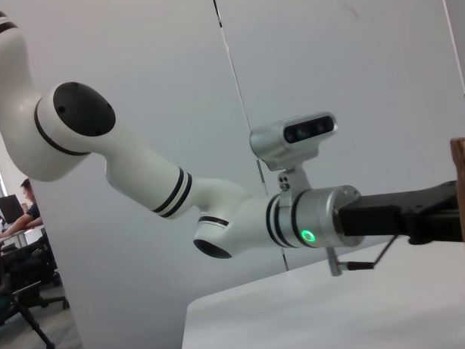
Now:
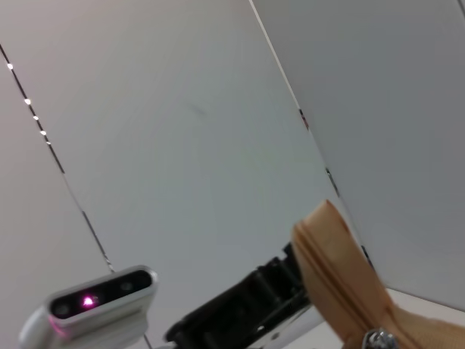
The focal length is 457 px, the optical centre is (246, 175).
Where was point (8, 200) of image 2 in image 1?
[183, 64]
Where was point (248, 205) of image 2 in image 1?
[381, 110]
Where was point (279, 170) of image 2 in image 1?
[417, 82]
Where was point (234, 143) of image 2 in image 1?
[379, 50]
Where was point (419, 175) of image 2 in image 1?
out of view
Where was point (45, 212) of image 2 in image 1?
[209, 80]
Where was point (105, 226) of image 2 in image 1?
[254, 102]
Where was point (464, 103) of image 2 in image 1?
out of view
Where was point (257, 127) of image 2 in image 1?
[404, 38]
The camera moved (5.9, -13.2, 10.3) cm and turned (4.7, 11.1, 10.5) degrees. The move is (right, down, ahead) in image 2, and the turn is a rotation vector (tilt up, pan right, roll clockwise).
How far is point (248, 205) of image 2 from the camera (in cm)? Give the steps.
In image 1: (381, 110)
Lens distortion: small
Corrected for the turn = (381, 110) rotated by (-4.7, -11.1, -10.5) degrees = (278, 135)
Shift in y = 135 − 205 = -70 px
Pixels from centre = 135 − 175 = -40 px
Depth = (focal length × move down − pixels from centre × move ahead) ÷ shift = (457 × (-13.2) − (-40) × 10.3) ÷ (-70) = (-6032.4 − (-412)) ÷ (-70) = -5620.4 ÷ (-70) = 80.3 cm
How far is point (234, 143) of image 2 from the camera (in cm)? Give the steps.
In image 1: (379, 50)
Lens distortion: small
Corrected for the turn = (379, 50) rotated by (-4.7, -11.1, -10.5) degrees = (266, 80)
Shift in y = 80 − 143 = -63 px
Pixels from centre = 80 − 175 = -95 px
Depth = (focal length × move down − pixels from centre × move ahead) ÷ shift = (457 × (-13.2) − (-95) × 10.3) ÷ (-63) = (-6032.4 − (-978.5)) ÷ (-63) = -5053.9 ÷ (-63) = 80.2 cm
